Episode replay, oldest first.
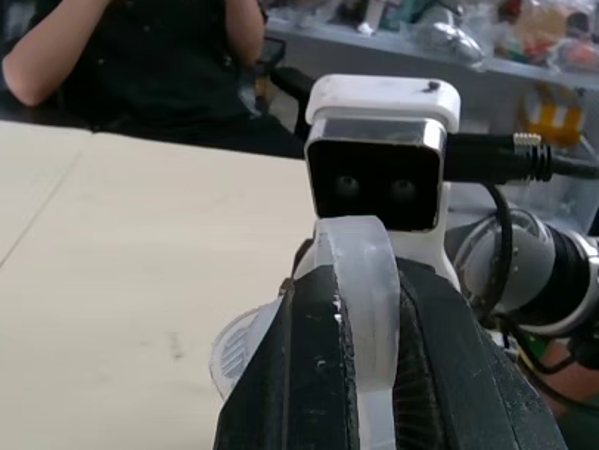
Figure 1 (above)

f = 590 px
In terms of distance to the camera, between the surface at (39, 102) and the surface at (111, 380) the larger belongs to the surface at (39, 102).
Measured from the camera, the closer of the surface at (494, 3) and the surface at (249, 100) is the surface at (249, 100).
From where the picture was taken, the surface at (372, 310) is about 0.090 m away.
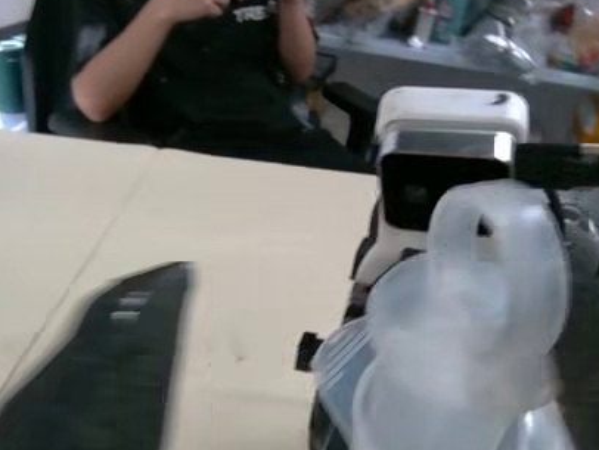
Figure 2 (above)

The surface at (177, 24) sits 0.998 m from the camera.
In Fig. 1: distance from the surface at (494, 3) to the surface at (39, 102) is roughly 1.039 m
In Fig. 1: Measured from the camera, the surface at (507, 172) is 0.169 m away.
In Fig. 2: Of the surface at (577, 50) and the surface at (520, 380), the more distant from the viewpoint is the surface at (577, 50).
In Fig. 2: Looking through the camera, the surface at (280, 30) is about 1.064 m away.
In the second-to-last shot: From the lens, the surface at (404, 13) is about 1.432 m away.
